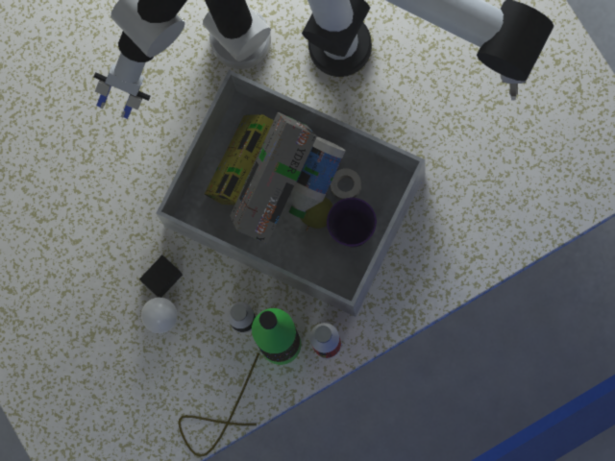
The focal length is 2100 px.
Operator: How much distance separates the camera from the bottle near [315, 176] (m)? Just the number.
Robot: 3.81
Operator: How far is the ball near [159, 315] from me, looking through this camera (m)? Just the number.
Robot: 3.85
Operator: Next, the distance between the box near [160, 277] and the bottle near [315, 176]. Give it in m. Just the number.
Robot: 0.35
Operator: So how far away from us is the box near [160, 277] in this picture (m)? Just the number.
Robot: 3.89
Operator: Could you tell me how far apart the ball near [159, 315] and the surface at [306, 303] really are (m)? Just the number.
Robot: 0.28
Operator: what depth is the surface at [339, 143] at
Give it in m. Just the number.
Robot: 3.96
